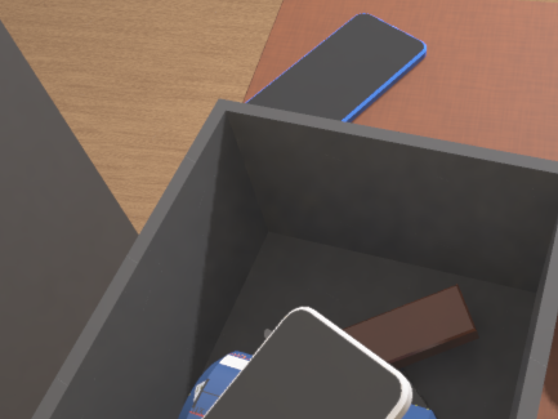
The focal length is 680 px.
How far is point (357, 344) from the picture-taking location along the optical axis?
0.920ft

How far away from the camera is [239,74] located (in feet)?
6.373

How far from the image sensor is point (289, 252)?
1.520ft

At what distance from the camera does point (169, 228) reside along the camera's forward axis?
1.161 feet

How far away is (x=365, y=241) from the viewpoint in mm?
439

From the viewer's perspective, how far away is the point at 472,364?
39.1 cm

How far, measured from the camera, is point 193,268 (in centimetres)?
38.6

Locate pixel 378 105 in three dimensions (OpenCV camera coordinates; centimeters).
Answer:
(7.8, -8.1, 53.4)

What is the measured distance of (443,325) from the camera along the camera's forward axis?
1.225 ft

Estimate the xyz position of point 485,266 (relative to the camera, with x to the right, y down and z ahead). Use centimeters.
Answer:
(12.7, 3.5, 40.8)

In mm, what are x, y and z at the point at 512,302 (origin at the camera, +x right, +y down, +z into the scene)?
(145, 58, 409)

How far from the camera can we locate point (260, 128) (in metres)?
0.385
